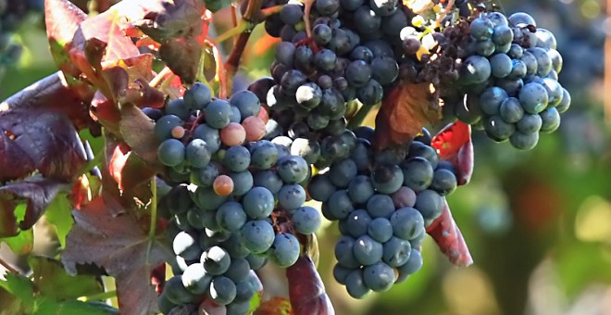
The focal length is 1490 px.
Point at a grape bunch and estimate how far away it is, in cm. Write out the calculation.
Pixel: (381, 210)
Opposite edges: (352, 296), (422, 136)
Size in pixels = sqrt((422 - 352)^2 + (296 - 136)^2) = 175 px
Actual size: about 7.8 cm
Distance = focal length * actual size / size in pixels = 1490 * 7.8 / 175 = 66.4 cm
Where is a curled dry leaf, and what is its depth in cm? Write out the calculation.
Pixel: (405, 114)
Opposite edges: (374, 145), (432, 87)
Size in pixels = sqrt((432 - 374)^2 + (145 - 87)^2) = 82 px
Actual size: about 3.7 cm
Distance = focal length * actual size / size in pixels = 1490 * 3.7 / 82 = 67.2 cm
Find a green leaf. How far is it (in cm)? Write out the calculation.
Pixel: (61, 280)
Opposite edges: (28, 262), (101, 292)
Size in pixels = sqrt((101 - 28)^2 + (292 - 262)^2) = 79 px
Actual size: about 3.8 cm
Distance = focal length * actual size / size in pixels = 1490 * 3.8 / 79 = 71.7 cm
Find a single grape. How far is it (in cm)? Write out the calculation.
Pixel: (430, 205)
Opposite edges: (428, 189), (430, 224)
Size in pixels = sqrt((430 - 428)^2 + (224 - 189)^2) = 35 px
Actual size: about 1.6 cm
Distance = focal length * actual size / size in pixels = 1490 * 1.6 / 35 = 68.1 cm
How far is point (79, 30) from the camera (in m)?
0.650
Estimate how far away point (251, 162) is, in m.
0.614
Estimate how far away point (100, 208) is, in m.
0.678
